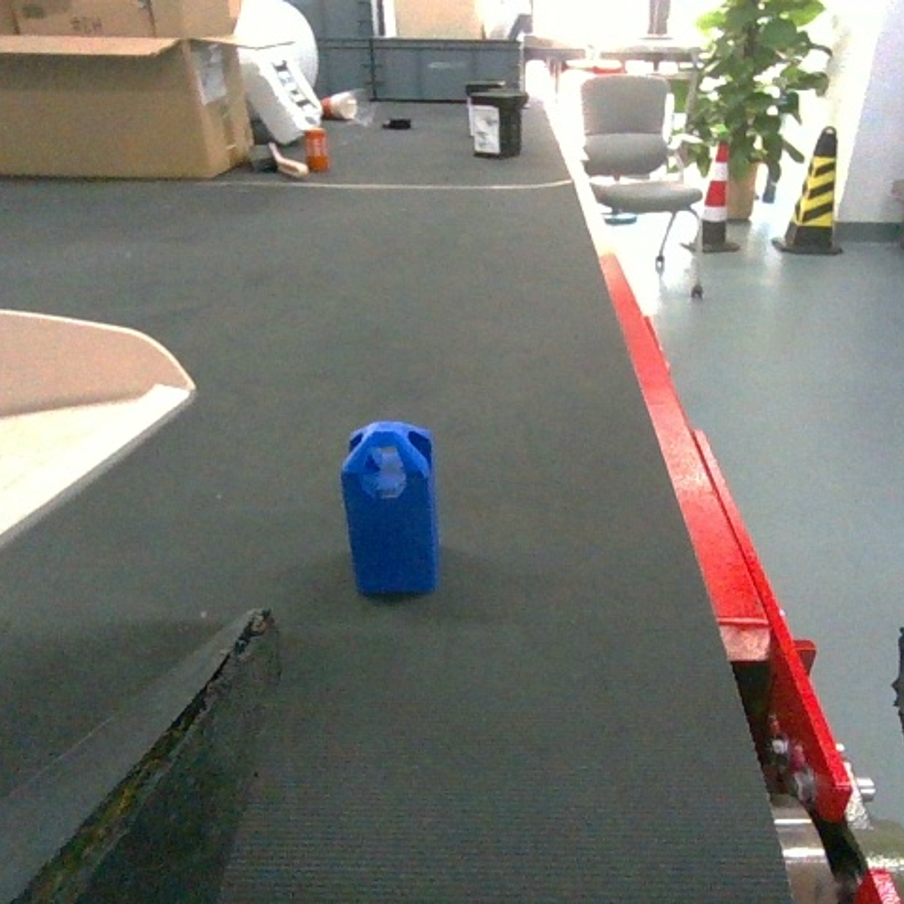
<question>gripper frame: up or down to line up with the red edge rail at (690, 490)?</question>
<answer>down</answer>
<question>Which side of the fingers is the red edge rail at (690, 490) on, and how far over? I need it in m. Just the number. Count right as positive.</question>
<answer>0.107</answer>
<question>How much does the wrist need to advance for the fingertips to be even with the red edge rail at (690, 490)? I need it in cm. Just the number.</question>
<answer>37.4</answer>
